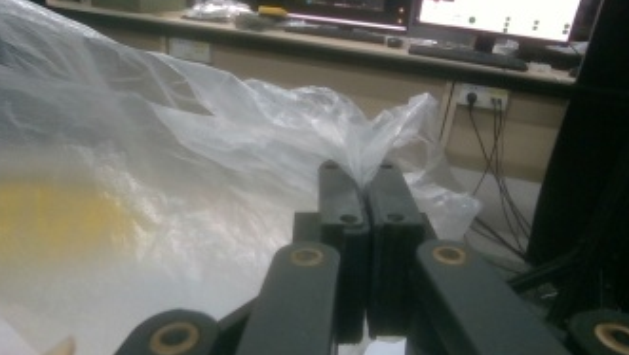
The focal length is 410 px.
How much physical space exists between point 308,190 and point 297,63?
156.7 centimetres

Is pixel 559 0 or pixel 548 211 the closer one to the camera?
pixel 548 211

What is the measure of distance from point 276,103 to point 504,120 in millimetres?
1557

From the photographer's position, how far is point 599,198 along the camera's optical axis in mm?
1184

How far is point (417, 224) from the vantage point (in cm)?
8.1

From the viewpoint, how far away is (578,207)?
1.234 meters

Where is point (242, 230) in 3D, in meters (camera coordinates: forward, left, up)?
(0.181, 0.031, -0.023)

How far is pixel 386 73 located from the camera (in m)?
1.607

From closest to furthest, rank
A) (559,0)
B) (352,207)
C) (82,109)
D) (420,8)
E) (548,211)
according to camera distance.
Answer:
(352,207), (82,109), (548,211), (559,0), (420,8)

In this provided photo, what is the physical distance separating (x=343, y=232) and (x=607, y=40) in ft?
4.161

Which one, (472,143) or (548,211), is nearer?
(548,211)

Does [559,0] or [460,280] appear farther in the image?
[559,0]

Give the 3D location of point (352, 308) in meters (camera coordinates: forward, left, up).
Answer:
(0.083, -0.008, -0.026)

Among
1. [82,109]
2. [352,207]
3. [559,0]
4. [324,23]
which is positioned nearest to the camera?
[352,207]

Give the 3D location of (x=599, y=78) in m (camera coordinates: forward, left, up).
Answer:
(1.075, -0.760, 0.263)

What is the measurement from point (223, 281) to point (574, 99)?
124.3 cm

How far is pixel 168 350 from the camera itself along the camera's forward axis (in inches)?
2.18

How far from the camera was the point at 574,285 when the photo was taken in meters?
1.230

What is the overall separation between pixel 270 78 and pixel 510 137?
0.980m

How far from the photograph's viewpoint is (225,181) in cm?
18.0

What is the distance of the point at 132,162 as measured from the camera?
18.6 centimetres

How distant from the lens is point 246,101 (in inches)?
7.26

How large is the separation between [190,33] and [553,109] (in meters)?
1.430
